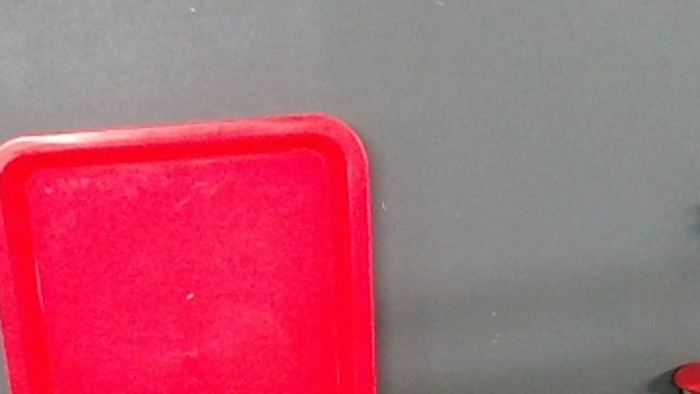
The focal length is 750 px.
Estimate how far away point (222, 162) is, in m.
0.532
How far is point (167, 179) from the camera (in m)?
0.535
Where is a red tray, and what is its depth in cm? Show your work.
Pixel: (181, 346)
Opposite edges: (5, 360), (375, 333)
Apparent size = sqrt((375 - 5)^2 + (360 - 333)^2) = 371 px
True size: about 27.0 cm
Distance from the camera = focal length * true size / apparent size = 750 * 27.0 / 371 = 54.6 cm
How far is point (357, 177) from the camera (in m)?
0.510
